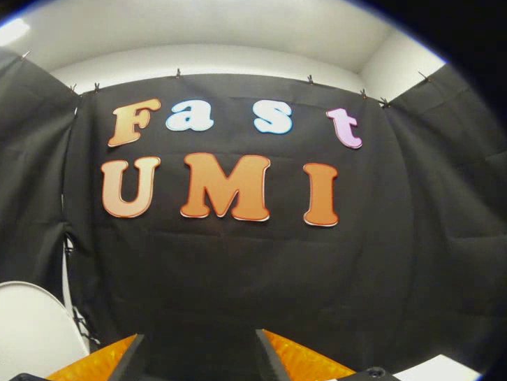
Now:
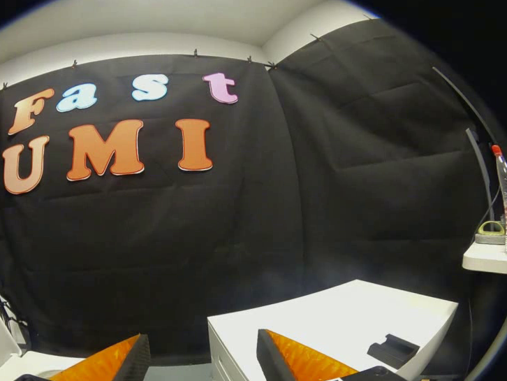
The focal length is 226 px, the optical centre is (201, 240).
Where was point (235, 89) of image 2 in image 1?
[358, 130]
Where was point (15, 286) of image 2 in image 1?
[95, 304]
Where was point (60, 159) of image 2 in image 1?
[172, 188]
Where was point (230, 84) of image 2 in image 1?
[352, 124]
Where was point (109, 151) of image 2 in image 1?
[232, 190]
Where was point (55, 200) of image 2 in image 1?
[163, 234]
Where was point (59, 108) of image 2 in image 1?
[169, 125]
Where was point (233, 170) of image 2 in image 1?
[355, 229]
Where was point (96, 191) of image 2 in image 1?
[212, 233]
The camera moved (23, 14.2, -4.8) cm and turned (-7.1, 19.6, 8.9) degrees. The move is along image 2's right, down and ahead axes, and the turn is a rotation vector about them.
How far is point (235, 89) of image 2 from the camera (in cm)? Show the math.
In image 1: (358, 130)
Lens distortion: too large to triangulate
Depth ≈ 110.4 cm
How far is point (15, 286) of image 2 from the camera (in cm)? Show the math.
In image 1: (95, 304)
Lens distortion: too large to triangulate
Depth ≈ 115.5 cm
